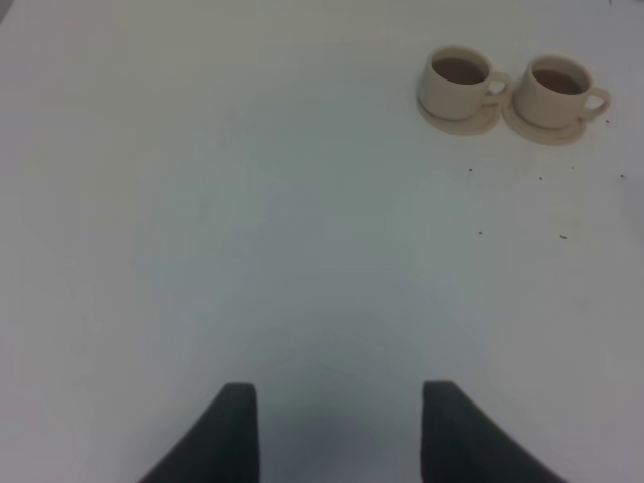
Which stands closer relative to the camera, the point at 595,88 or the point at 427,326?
the point at 427,326

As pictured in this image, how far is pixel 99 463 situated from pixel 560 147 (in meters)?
0.293

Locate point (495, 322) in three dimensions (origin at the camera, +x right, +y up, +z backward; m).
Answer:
(0.081, -0.039, -0.285)

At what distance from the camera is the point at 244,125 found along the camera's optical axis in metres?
0.352

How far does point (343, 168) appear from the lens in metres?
0.336

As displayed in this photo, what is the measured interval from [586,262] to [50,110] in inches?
11.81

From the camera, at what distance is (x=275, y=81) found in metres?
0.378

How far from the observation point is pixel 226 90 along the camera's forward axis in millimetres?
370

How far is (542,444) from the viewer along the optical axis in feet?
0.827

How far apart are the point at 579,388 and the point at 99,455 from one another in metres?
0.201

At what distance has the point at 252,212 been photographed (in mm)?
313

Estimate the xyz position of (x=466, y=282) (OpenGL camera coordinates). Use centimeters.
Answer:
(7.1, -2.1, -29.7)

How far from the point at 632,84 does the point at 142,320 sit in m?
0.338

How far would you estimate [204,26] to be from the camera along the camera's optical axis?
1.335ft

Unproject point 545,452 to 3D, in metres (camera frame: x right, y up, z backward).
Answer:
(0.091, -0.087, -0.250)

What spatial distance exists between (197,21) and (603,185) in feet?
0.896

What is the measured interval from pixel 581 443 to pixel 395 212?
0.446 feet

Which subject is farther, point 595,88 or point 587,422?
point 595,88

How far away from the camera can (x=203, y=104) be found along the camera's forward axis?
0.360 metres

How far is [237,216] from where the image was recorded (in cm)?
31.1

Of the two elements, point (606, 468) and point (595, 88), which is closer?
point (606, 468)
